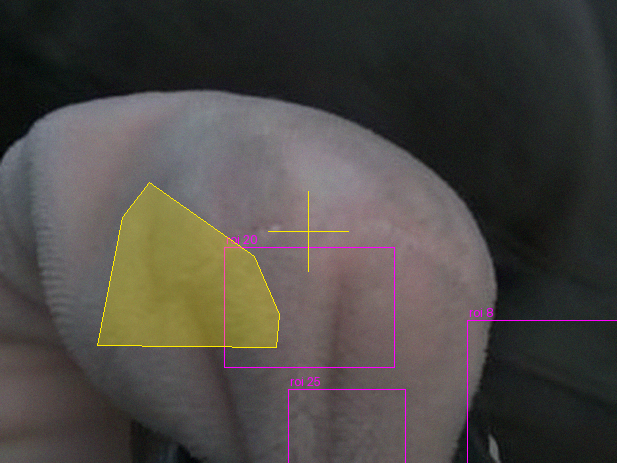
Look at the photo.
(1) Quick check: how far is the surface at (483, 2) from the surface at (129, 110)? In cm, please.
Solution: 15.7
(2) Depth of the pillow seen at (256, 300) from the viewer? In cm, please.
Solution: 5.9
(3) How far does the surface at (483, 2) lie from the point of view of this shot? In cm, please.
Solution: 22.5
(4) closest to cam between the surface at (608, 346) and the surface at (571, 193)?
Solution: surface at (571, 193)
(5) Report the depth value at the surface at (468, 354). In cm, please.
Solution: 6.3
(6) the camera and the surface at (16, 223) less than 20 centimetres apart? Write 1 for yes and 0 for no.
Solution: 1
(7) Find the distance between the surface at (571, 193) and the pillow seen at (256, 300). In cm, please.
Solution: 22.5
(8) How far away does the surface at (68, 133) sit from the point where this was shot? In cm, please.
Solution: 9.2
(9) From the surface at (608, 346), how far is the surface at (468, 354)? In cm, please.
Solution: 28.9
